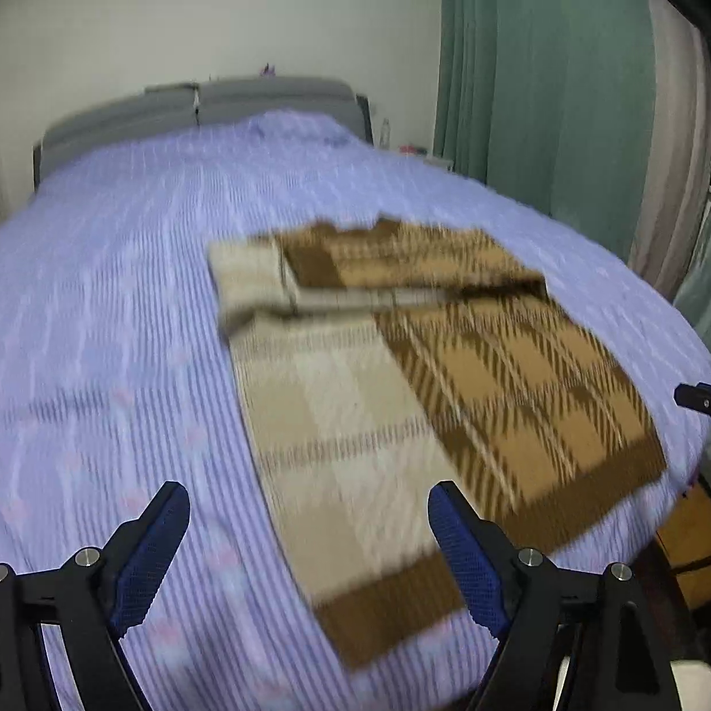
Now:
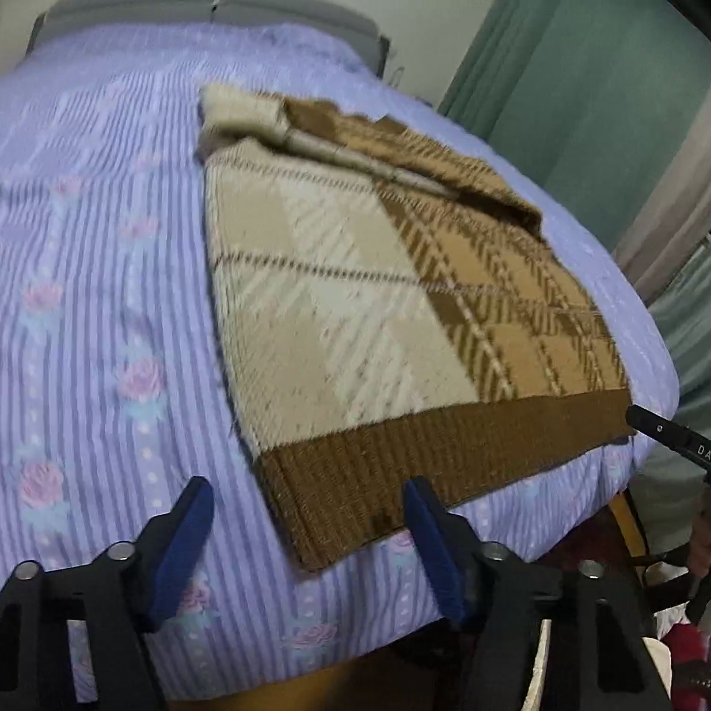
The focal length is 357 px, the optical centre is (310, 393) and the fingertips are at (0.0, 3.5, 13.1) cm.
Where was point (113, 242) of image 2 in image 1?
[176, 447]
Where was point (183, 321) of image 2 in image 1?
[245, 511]
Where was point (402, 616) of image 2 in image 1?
[443, 688]
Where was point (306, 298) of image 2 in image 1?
[332, 481]
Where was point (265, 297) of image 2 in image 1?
[301, 489]
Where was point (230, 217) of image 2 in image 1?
[261, 420]
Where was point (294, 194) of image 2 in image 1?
[310, 373]
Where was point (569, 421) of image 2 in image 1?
[588, 493]
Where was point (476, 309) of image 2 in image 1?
[483, 427]
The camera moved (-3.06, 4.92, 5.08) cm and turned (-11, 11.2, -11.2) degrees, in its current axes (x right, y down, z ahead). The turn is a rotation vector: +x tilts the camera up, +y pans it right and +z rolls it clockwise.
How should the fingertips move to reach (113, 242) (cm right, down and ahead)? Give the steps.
In image 1: (176, 447)
Lens distortion: too large to triangulate
Depth ≈ 14.5 cm
Right of the camera ≈ -9.7 cm
Down from the camera ≈ -7.5 cm
Offset = (right, down, depth) - fingertips = (-9.7, -7.5, 14.5) - (0.0, 3.5, 13.1) = (-9.7, -11.0, 1.4) cm
Between the fingers? no
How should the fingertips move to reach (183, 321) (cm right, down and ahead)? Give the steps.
In image 1: (245, 511)
Lens distortion: too large to triangulate
Depth ≈ 14.0 cm
Right of the camera ≈ -5.3 cm
Down from the camera ≈ -3.0 cm
Offset = (right, down, depth) - fingertips = (-5.3, -3.0, 14.0) - (0.0, 3.5, 13.1) = (-5.3, -6.5, 0.9) cm
Between the fingers? no
